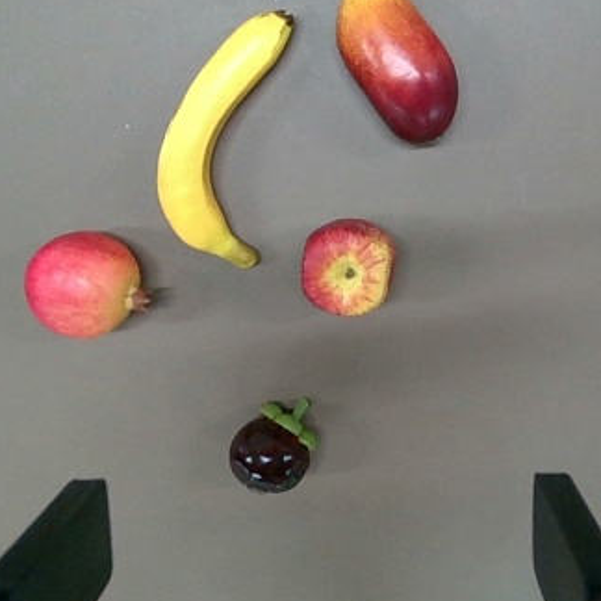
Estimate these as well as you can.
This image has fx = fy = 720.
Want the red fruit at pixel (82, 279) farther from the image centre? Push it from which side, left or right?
right

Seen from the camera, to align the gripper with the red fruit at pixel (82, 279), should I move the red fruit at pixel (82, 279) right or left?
right

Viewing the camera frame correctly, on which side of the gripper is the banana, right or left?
left

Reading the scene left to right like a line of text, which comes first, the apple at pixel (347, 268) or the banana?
the banana

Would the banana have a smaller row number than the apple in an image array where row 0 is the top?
yes

